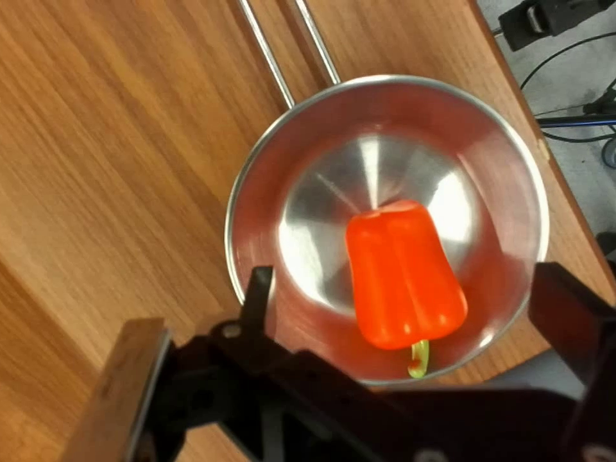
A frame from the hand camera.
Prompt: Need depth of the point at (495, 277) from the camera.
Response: Approximately 21.5cm.

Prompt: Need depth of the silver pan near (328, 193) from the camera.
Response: Approximately 22.1cm.

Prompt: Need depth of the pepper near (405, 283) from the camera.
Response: Approximately 19.2cm.

